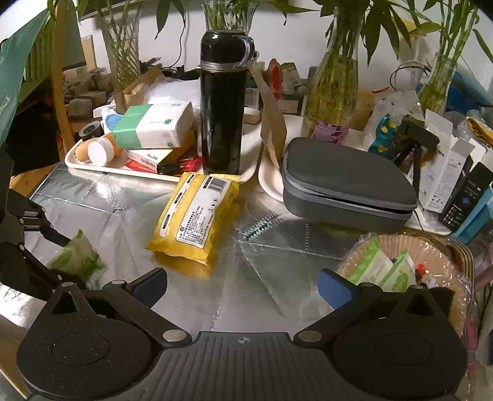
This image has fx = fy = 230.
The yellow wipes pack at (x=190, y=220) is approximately 7.7 centimetres in width.
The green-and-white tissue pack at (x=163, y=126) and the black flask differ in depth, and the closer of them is the black flask.
